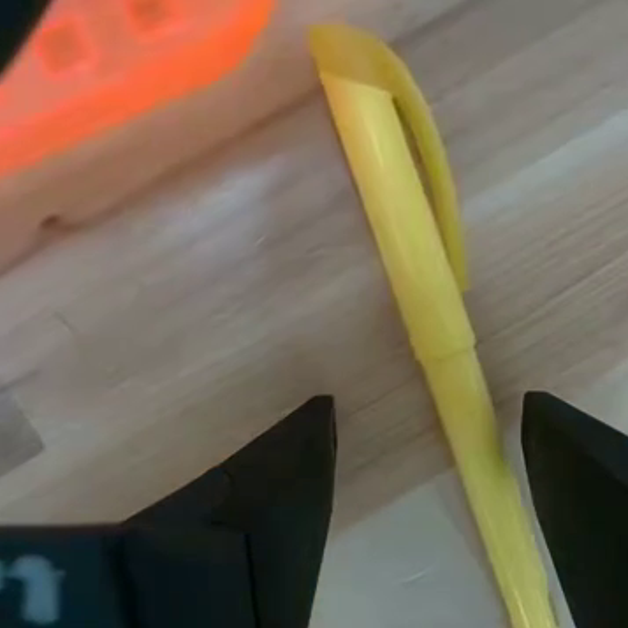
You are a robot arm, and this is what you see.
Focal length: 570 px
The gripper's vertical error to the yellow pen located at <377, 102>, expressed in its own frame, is 5.8 centimetres up.
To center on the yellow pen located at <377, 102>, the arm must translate left.
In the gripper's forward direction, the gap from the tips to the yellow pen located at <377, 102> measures 1.5 centimetres.
